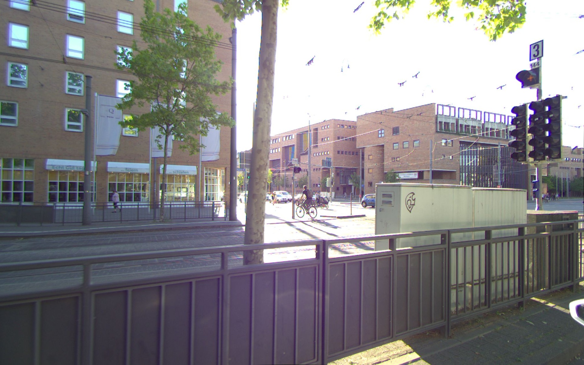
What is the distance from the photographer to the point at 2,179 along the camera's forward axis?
2576cm

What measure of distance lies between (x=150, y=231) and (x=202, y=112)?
5824 mm

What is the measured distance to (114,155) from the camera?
24645 mm

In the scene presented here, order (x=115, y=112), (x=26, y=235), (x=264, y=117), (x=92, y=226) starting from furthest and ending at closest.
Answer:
(x=115, y=112), (x=92, y=226), (x=26, y=235), (x=264, y=117)

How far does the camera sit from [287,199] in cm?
5169

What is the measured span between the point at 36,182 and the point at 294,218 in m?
20.4

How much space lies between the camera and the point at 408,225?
3014 mm

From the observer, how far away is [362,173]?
71178 millimetres

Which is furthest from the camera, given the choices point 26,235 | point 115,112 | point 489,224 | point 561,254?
point 115,112

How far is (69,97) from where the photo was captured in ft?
76.4

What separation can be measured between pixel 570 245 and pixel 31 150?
29.6 meters

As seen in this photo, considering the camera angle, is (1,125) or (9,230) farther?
(1,125)

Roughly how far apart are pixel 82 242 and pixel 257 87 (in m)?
8.81

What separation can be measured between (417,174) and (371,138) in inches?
563

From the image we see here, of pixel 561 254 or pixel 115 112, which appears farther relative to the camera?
pixel 115 112

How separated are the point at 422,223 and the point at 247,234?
788 centimetres

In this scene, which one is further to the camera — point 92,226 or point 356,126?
point 356,126

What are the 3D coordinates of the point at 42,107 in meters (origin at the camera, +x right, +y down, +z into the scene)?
(-18.90, -5.56, 22.46)

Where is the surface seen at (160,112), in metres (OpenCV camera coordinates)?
(-5.95, -3.10, 13.30)

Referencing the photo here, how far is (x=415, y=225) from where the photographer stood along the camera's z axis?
3.07 m

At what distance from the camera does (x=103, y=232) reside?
34.7 ft

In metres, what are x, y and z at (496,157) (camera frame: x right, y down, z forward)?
(40.63, -5.23, 60.18)

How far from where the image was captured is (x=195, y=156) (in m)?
27.9
